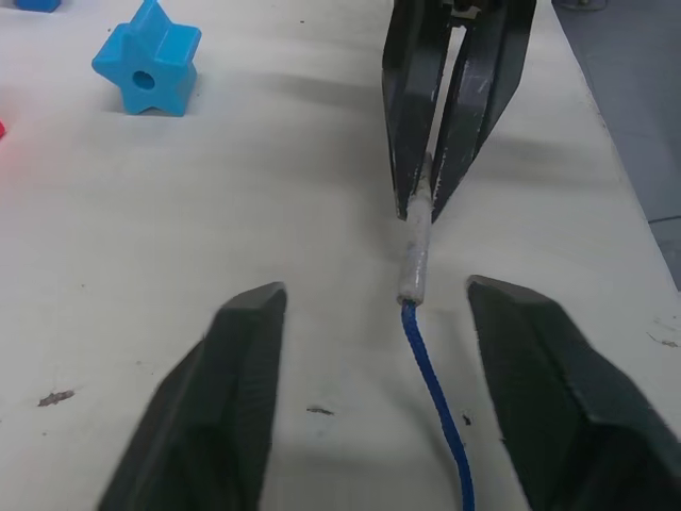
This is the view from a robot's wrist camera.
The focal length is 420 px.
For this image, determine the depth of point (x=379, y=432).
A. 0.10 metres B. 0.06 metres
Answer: A. 0.10 metres
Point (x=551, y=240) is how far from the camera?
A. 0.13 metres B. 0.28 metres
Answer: A. 0.13 metres
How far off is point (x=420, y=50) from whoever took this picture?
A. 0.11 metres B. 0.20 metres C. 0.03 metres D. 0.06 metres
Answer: A. 0.11 metres
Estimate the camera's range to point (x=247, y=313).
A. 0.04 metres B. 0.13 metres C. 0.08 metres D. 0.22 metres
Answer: C. 0.08 metres
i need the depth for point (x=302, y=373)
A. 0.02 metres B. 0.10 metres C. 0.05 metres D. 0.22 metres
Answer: B. 0.10 metres
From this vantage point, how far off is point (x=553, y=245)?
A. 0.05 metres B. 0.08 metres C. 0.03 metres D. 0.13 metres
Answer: D. 0.13 metres
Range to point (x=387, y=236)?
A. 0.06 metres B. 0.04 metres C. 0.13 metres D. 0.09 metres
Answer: C. 0.13 metres
